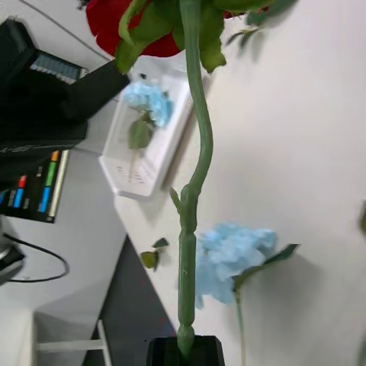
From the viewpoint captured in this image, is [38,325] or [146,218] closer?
[146,218]

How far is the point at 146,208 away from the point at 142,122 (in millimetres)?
257

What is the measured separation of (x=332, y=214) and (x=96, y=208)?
7.986ft

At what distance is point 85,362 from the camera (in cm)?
326.9

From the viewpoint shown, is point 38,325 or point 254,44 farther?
point 38,325

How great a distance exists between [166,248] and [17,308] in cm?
261.7

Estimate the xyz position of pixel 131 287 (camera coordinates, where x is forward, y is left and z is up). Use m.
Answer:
(2.625, 0.459, -0.930)

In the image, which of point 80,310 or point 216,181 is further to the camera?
point 80,310

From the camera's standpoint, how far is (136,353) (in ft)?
7.602

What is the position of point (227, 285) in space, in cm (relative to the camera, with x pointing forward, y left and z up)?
(37.4, -5.6, -13.0)

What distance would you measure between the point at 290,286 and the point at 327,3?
16.12 inches

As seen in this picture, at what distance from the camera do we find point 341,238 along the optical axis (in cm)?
35.3

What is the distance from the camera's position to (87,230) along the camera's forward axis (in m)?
2.663

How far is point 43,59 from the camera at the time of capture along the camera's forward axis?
1910 mm

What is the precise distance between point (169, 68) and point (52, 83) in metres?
0.704

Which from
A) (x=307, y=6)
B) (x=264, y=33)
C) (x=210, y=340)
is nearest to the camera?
(x=210, y=340)

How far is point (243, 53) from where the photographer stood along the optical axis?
1.981 feet

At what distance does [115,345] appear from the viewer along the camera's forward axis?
2.689 meters

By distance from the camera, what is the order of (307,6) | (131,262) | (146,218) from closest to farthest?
(307,6)
(146,218)
(131,262)

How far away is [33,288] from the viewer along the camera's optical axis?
264.1 cm

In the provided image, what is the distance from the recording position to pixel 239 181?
1.756 ft

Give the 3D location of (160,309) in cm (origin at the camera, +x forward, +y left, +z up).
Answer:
(214.1, 16.4, -92.2)

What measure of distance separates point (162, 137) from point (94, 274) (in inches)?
96.03
